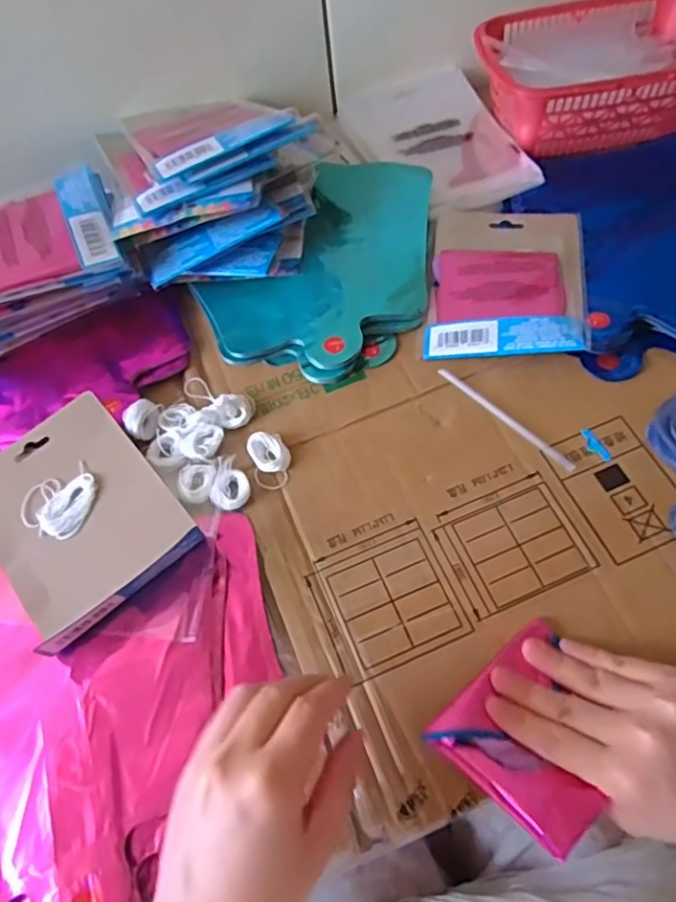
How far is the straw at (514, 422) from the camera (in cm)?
43.0
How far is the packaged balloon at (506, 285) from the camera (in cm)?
47.8
